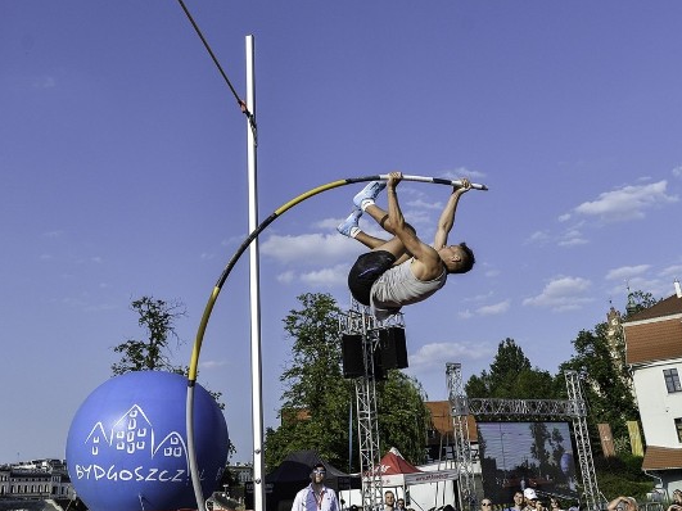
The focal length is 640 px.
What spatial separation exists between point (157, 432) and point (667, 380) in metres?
31.8

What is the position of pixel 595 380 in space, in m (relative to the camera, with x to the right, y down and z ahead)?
(23.64, 11.65, 58.92)

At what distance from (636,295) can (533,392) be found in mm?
14819

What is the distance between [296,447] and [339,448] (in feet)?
8.12

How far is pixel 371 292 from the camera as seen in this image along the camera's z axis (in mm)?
5762

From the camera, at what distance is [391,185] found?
5408 millimetres

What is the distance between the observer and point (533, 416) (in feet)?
106

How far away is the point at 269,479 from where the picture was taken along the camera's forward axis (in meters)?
23.6

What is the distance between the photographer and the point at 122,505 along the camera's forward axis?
8.26 meters

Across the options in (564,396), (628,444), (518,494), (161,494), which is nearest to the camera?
(161,494)

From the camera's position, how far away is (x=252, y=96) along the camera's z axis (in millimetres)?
11011

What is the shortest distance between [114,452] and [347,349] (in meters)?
3.94

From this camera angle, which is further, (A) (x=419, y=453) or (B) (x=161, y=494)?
(A) (x=419, y=453)

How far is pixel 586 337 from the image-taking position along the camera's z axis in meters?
60.7

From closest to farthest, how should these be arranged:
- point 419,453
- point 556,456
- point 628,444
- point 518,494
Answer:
point 518,494, point 556,456, point 419,453, point 628,444

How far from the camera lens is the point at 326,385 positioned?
117 ft

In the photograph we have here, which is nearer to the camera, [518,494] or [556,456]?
[518,494]

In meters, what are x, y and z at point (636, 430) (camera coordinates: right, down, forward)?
(21.22, 12.60, 45.39)

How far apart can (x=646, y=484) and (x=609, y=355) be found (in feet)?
66.7

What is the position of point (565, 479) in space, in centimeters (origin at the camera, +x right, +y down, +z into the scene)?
(1114, 1111, 3133)

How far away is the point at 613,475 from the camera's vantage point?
40970mm

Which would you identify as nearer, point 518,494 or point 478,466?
point 518,494

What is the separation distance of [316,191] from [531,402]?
2852 centimetres
